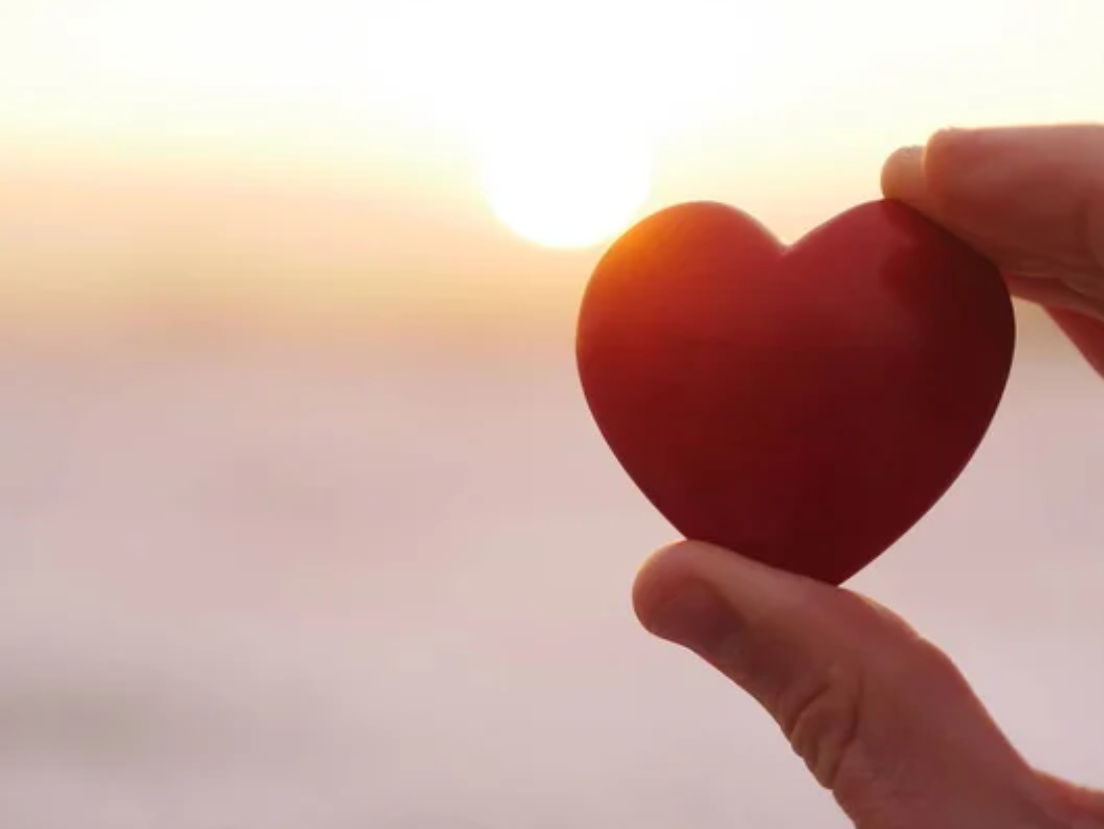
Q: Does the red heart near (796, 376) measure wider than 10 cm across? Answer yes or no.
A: no
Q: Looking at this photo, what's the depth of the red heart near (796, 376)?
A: 266 mm, roughly.
